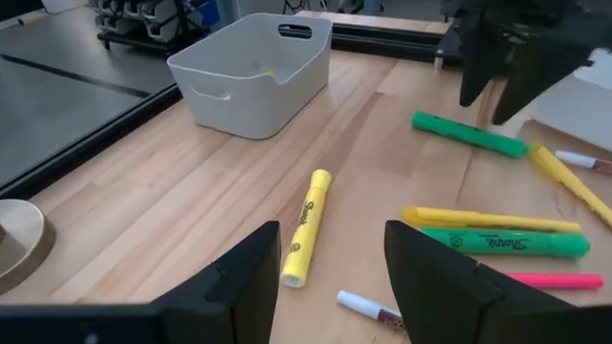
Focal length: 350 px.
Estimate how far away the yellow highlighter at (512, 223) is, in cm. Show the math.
True span ~ 13.6 cm
Endpoints: (404, 215), (580, 229)
Span in pixels = sqrt((580 - 404)**2 + (229 - 215)**2) = 177 px
Depth = focal length * true span / span in pixels = 350 * 13.6 / 177 = 26.9 cm
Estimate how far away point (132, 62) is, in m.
2.916
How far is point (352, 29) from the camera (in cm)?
60.9
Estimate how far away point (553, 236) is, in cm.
25.6
